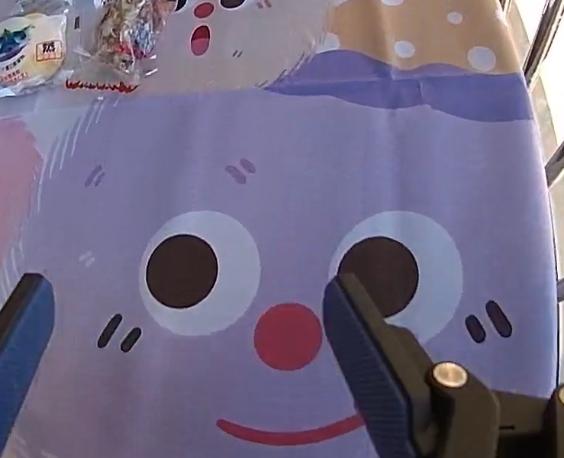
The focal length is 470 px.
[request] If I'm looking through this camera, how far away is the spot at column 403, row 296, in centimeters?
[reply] 22.0 cm.
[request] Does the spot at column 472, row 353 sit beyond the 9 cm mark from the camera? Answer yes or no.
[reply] Yes.
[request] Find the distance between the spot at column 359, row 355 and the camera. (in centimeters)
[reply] 9.9 cm.
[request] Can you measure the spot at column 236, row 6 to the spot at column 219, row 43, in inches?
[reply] 1.3 in.
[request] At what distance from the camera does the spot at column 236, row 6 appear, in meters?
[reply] 0.288 m.
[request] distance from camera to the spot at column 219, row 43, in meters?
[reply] 0.282 m.
